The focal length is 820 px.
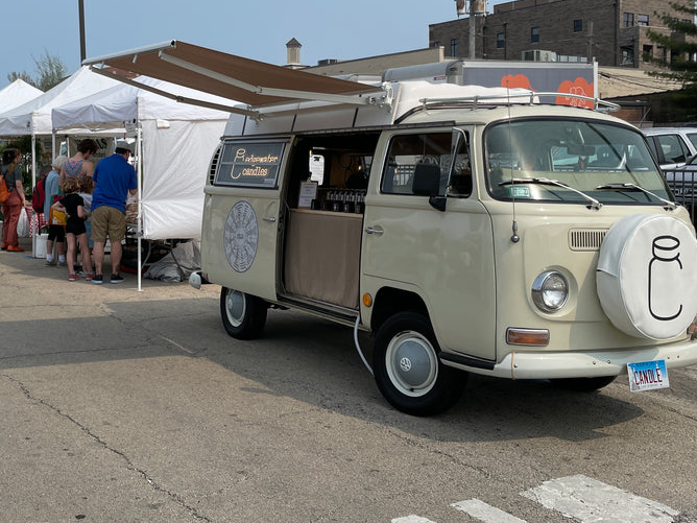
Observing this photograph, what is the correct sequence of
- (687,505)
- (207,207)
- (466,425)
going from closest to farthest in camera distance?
(687,505) → (466,425) → (207,207)

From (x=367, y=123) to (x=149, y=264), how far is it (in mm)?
7026

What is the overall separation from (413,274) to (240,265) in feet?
8.23

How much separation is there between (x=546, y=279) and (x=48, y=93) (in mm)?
12550

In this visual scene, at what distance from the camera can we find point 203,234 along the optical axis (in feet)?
27.5

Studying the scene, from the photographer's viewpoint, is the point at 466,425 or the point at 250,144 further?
the point at 250,144

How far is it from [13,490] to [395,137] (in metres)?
3.49

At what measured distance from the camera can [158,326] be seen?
860cm

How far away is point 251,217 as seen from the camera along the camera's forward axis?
7.51 m

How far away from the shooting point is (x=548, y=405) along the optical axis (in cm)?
619

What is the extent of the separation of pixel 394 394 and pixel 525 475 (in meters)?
1.29

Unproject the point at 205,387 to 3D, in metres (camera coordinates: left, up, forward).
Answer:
(1.11, -0.98, 6.38)

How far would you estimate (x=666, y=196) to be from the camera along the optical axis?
19.3 ft

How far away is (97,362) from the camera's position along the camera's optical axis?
7.04 metres

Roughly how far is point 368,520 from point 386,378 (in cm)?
186

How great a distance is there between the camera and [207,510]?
4179 millimetres

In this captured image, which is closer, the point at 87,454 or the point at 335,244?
the point at 87,454

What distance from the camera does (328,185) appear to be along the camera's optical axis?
7.62m

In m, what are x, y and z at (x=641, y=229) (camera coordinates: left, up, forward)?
(-1.73, 0.20, 5.10)

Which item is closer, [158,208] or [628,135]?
[628,135]

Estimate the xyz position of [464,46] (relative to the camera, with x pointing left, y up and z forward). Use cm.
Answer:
(-880, 1633, 6267)

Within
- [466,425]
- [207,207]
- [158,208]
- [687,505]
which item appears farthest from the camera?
[158,208]

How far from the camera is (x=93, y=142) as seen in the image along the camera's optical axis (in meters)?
12.2
